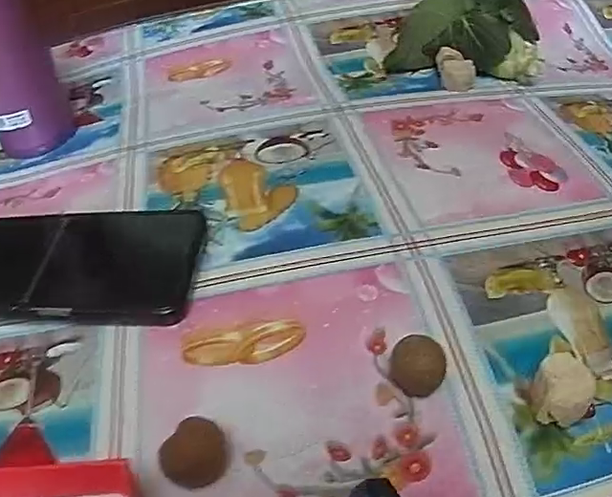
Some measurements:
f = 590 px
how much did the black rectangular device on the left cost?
can't tell from the photo
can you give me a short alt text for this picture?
a table with a colorful patterned cover holds a black device, a purple container, leafy greens and a few small round brown items.
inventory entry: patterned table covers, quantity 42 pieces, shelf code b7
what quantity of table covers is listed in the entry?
42 pieces
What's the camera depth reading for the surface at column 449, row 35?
around 434 mm
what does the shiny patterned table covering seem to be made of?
plastic or vinyl, it seems
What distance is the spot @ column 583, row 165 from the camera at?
around 344 mm
